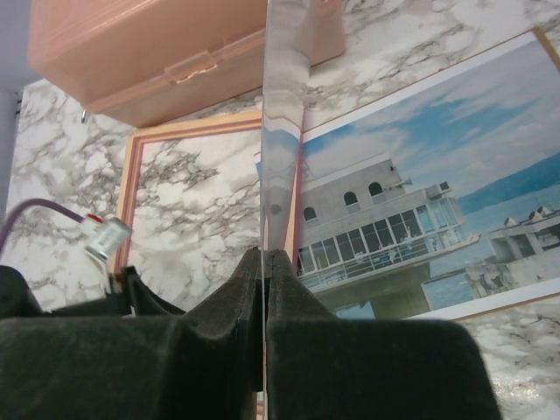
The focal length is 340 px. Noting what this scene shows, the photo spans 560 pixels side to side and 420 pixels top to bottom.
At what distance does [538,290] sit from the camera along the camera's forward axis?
0.366 metres

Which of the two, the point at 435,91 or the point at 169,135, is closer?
the point at 435,91

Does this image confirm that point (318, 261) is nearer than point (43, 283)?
Yes

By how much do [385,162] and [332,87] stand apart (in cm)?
14.5

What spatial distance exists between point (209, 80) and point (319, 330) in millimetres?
527

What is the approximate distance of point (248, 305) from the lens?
0.085 m

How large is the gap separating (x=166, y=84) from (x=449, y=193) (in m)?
0.411

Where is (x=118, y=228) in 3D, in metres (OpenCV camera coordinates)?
(-0.166, 0.017, 0.347)

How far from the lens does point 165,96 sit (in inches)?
20.75

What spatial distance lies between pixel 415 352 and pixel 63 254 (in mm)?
764

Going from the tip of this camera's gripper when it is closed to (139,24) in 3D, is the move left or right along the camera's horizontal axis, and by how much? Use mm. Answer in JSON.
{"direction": "left", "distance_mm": 165}

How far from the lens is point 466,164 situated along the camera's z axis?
420 millimetres

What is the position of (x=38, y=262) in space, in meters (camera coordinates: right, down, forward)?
(-0.489, 0.100, 0.680)

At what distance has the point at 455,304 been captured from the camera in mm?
393

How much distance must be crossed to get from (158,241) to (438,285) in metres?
0.430

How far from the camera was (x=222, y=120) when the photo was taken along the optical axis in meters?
0.570

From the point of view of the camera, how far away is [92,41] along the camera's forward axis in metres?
0.422

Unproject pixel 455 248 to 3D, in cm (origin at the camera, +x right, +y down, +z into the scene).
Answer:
(20.6, 4.3, 40.6)

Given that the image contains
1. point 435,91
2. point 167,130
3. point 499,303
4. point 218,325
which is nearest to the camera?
point 218,325

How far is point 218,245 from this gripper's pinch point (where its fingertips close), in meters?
0.394

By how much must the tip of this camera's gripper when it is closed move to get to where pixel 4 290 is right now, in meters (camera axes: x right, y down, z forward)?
(-0.213, 0.043, 0.119)

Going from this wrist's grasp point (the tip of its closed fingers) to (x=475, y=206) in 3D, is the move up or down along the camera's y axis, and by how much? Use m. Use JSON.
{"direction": "up", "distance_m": 0.027}

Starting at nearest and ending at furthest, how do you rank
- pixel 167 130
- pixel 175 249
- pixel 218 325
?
1. pixel 218 325
2. pixel 175 249
3. pixel 167 130

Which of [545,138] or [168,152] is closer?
[545,138]

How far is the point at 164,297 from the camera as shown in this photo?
0.548m

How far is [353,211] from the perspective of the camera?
0.460 m

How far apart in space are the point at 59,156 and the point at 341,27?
2.055 feet
